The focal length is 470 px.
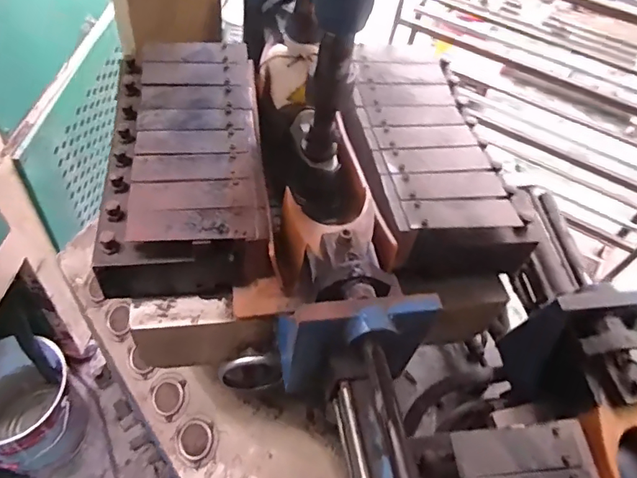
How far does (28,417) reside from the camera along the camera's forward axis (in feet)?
4.993

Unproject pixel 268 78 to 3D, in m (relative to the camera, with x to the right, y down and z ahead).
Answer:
(-0.083, -0.262, 0.763)

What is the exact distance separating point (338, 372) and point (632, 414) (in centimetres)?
39.8

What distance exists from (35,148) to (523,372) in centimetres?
110.4

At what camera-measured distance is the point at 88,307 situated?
3.431 ft

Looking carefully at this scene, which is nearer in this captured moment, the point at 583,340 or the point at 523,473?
the point at 523,473

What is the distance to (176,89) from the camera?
27.74 inches

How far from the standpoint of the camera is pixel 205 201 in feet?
1.910

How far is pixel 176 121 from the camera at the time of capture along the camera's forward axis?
0.670 metres

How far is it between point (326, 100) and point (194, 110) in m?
0.216

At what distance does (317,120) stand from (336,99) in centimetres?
4.6

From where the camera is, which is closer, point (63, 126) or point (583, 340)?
point (583, 340)

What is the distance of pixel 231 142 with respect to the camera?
0.647 m

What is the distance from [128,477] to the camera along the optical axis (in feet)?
4.755

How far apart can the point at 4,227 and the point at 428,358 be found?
0.956m

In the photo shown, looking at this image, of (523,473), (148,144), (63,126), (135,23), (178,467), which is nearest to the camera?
(523,473)

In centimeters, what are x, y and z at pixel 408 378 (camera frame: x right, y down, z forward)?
(17.7, 27.6, 96.4)

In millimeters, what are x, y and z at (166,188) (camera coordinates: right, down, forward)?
(-194, -65, 587)

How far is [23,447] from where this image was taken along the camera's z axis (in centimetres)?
122.5

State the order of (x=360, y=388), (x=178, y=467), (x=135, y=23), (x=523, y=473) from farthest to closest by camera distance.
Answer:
(x=178, y=467) → (x=135, y=23) → (x=523, y=473) → (x=360, y=388)

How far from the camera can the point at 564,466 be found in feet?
1.850

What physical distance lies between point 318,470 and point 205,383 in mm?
253

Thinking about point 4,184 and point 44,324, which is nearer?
point 4,184
